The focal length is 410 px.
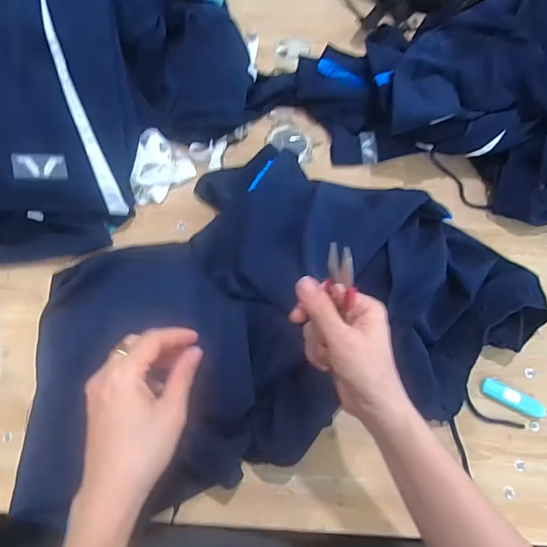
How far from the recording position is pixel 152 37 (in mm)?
497

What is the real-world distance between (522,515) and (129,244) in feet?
1.78

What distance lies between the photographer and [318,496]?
1.433 ft

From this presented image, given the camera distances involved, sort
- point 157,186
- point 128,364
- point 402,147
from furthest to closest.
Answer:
point 402,147, point 157,186, point 128,364

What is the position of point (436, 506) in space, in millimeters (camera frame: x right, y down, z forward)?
(116, 166, 297)

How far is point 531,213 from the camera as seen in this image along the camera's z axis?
1.781 ft

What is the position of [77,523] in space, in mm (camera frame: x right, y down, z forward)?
(-130, 165, 267)

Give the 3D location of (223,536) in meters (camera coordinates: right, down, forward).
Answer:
(-0.051, 0.270, 0.420)

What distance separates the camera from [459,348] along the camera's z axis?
1.543ft

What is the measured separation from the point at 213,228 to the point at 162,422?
284 millimetres

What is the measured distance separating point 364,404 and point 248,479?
7.89 inches

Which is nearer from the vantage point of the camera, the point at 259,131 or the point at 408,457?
the point at 408,457

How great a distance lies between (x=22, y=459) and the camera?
41.9 cm

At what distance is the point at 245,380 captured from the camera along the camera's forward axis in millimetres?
429

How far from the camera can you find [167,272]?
0.50 metres

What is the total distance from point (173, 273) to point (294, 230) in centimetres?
15.6

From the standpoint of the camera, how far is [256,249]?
0.49 m

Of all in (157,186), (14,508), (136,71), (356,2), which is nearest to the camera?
(14,508)

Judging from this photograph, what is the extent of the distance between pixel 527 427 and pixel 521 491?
6.8 cm

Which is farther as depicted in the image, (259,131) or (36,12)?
(259,131)

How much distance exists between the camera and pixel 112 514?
0.26 m

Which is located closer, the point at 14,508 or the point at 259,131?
the point at 14,508

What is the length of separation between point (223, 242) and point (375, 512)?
0.34 meters
